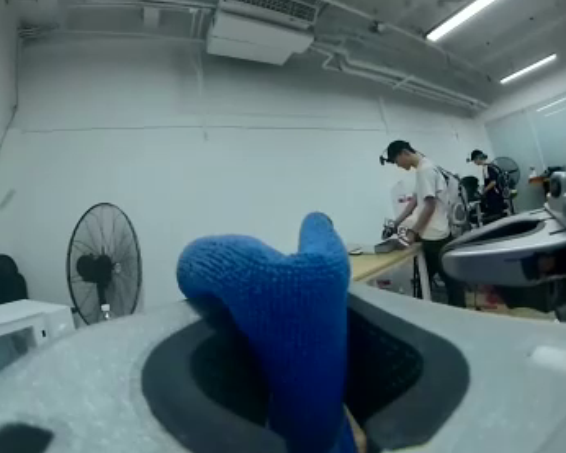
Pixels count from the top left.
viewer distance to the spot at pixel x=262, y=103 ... 247cm
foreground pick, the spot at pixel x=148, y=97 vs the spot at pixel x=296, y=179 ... The spot at pixel x=148, y=97
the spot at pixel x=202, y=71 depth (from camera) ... 215cm
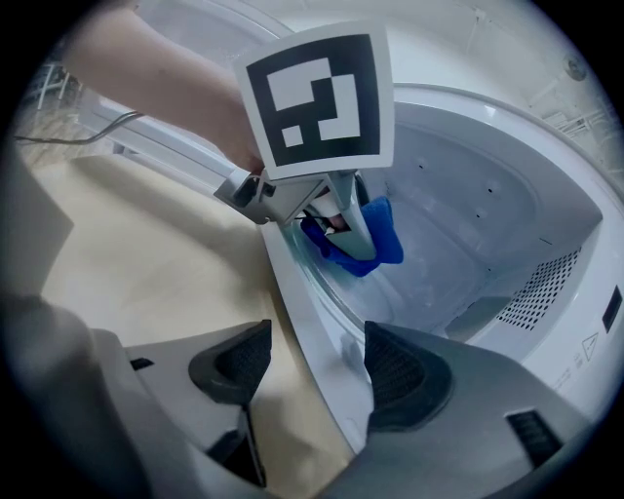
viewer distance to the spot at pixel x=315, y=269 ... 14cm
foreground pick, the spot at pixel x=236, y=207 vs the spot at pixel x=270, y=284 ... The spot at pixel x=236, y=207
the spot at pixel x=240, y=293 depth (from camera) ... 13cm
